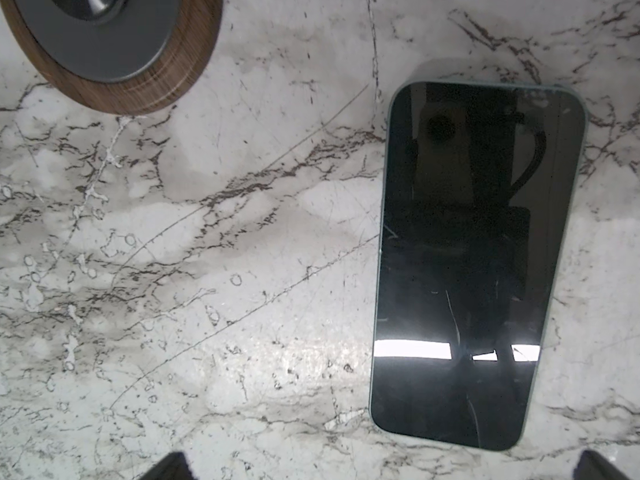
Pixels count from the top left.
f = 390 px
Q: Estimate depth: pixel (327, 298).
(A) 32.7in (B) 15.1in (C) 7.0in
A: C
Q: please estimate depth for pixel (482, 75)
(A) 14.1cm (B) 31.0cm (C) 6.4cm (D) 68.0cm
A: A
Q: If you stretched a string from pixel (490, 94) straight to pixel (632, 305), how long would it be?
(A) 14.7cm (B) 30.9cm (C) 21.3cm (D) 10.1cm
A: D
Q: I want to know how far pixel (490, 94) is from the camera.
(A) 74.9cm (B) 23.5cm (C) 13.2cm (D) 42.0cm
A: C
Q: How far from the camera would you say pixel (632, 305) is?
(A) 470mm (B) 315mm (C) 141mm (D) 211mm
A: C
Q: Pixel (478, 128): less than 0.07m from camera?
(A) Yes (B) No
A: B
